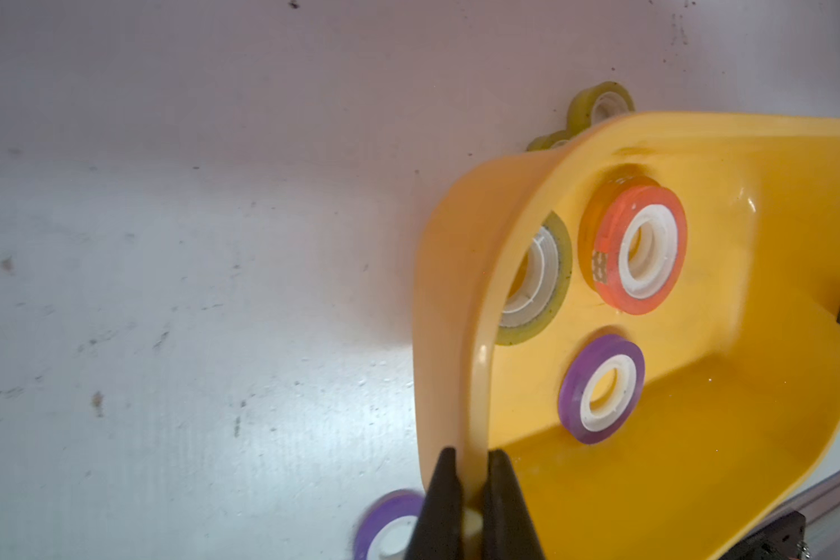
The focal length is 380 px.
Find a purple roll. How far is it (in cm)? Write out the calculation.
Pixel: (611, 353)
Edge pixels: (572, 434), (630, 342)
Apparent span = sqrt((630 - 572)^2 + (434 - 342)^2) = 109 px
Real span ≈ 5.1 cm
Depth = focal length * real span / apparent span = 380 * 5.1 / 109 = 17.8 cm
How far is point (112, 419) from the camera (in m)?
0.169
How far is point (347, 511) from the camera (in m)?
0.221
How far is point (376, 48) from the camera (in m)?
0.201
